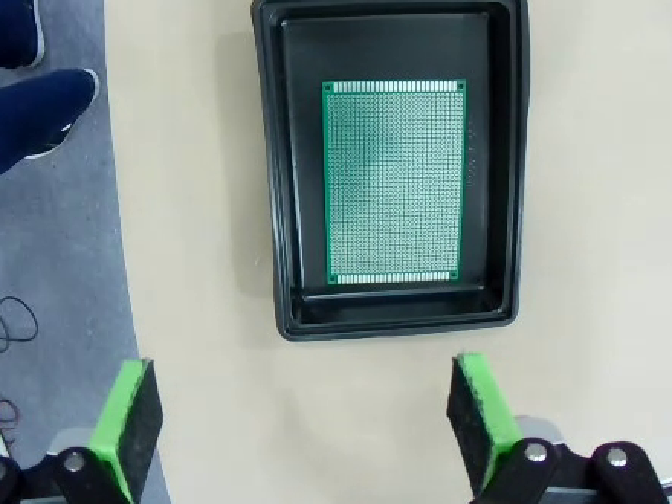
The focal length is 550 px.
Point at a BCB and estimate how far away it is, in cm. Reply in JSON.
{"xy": [396, 177], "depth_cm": 30.9}
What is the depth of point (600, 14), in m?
0.278
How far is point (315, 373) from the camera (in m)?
0.351
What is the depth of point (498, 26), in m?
0.270
